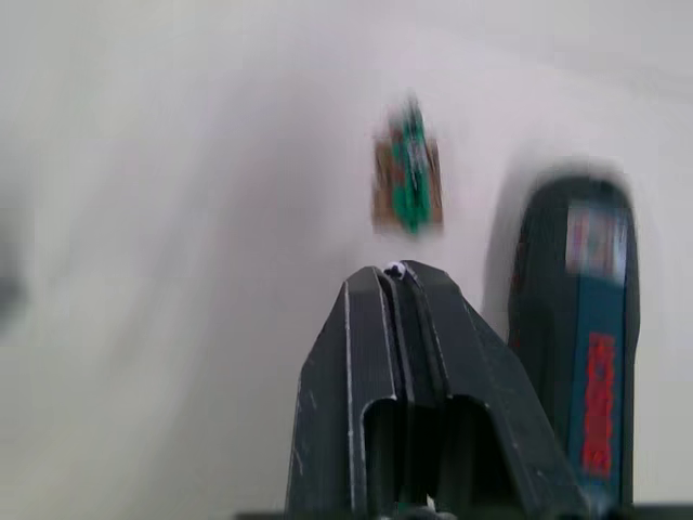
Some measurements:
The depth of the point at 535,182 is 15.9 centimetres.
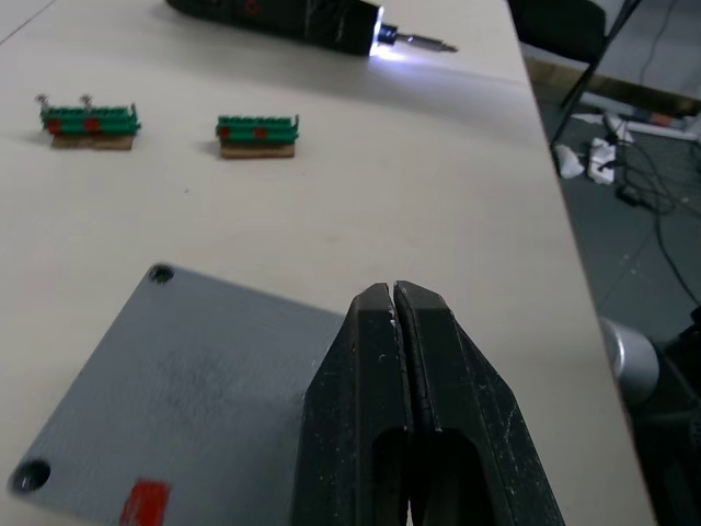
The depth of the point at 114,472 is 10.0 centimetres.
